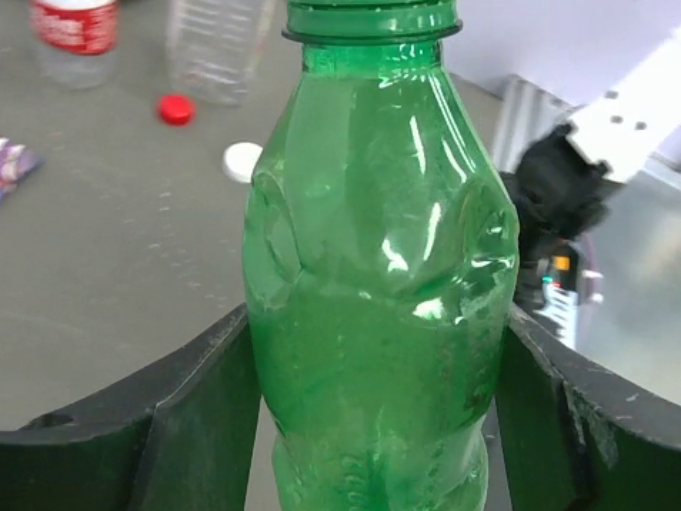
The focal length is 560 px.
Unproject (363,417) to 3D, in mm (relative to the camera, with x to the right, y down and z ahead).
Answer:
(5, 33, 116)

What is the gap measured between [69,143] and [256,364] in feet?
1.498

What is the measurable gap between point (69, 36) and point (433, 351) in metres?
0.478

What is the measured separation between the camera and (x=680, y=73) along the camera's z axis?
1.347ft

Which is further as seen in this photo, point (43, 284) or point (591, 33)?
point (591, 33)

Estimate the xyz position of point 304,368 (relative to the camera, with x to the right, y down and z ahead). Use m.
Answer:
(-0.007, 0.023, 0.115)

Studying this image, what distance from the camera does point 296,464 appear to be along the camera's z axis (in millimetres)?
131

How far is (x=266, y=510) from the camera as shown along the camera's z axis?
0.101 m

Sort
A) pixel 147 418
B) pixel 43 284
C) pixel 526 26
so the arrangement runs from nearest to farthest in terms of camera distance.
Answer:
pixel 147 418 < pixel 43 284 < pixel 526 26

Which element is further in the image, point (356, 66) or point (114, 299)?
point (114, 299)

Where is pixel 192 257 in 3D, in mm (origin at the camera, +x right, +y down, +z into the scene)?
(-121, 2, 466)

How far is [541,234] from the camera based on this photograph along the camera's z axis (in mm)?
516

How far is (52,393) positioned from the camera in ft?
1.244

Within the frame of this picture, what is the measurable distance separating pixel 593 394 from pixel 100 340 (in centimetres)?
38.9

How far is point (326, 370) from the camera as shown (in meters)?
0.113

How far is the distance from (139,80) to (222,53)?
92 mm

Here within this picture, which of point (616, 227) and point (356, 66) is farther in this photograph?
point (616, 227)

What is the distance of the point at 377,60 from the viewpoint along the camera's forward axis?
0.101 m

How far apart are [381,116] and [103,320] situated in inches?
14.50

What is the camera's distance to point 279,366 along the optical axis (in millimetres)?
111

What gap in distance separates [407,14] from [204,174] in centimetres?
44.0

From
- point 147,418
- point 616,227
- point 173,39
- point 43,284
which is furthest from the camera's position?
point 616,227

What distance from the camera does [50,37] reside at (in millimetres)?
472
